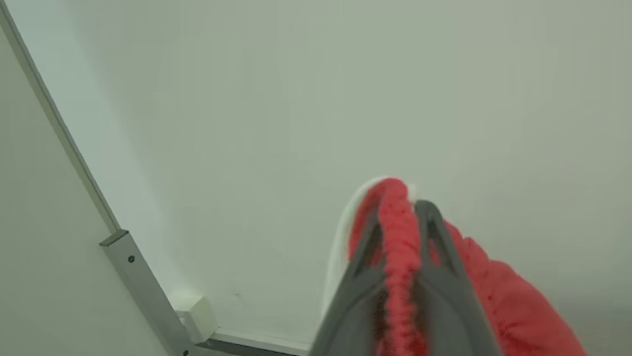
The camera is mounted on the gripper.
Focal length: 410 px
Prompt: Could you estimate how far point 135,220 is from the camera? Roughly is fine.
Response: around 0.74 m

Prompt: Need depth of the metal frame post at 143,295 from the camera. Roughly is fine.
Response: around 0.73 m

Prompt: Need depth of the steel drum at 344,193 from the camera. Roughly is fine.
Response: not in view

Prompt: What's the spatial distance between point 234,350 and point 618,40? Roughly is fine.
Response: around 0.79 m

